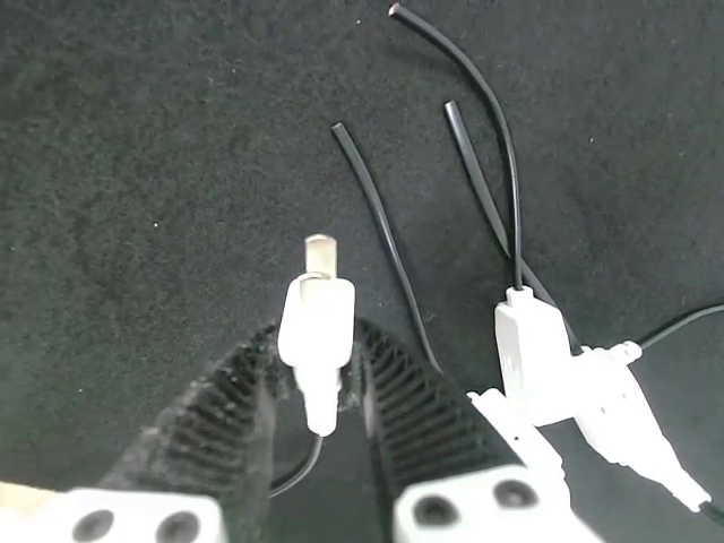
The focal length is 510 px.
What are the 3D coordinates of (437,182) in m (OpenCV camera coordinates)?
(0.032, -0.032, 0.203)

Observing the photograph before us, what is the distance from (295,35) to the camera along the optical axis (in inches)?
6.99

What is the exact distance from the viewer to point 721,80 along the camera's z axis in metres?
0.214

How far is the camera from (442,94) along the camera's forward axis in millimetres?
193

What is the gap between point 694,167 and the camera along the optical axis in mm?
224

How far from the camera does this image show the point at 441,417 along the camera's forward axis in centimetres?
9.8

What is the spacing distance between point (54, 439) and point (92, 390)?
0.026 meters

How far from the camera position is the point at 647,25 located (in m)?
0.201

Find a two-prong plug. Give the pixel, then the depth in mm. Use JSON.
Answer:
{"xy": [316, 315], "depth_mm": 123}

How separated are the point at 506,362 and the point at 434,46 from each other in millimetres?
131

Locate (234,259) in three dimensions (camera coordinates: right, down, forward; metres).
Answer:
(-0.046, -0.002, 0.196)

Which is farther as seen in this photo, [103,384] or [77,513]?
[103,384]

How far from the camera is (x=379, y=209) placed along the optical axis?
20.0 centimetres

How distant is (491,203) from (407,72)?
2.41 inches

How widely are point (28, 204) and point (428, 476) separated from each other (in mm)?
164

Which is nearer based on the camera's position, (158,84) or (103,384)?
(158,84)

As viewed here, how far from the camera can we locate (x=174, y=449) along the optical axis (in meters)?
0.090
